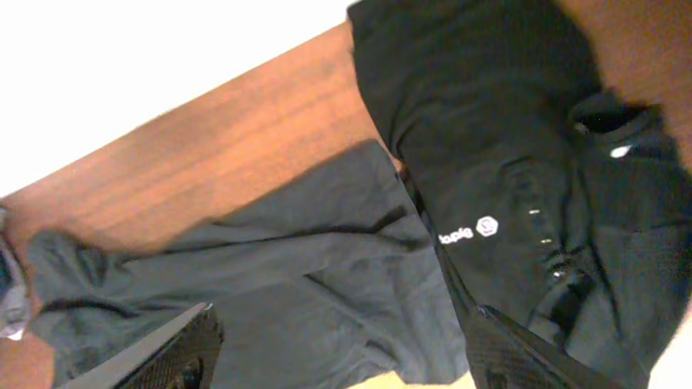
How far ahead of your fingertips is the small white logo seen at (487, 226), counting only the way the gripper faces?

304 mm

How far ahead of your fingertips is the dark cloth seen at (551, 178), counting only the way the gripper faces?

318 mm

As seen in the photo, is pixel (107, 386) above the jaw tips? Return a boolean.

False

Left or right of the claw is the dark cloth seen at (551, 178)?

Right

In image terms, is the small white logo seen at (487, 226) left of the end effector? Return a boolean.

False

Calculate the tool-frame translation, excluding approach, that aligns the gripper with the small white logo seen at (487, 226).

175 mm to the right, 144 mm down

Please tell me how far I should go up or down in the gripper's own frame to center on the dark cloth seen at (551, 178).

87 mm down

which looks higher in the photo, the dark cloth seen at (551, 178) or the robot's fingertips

The dark cloth seen at (551, 178)

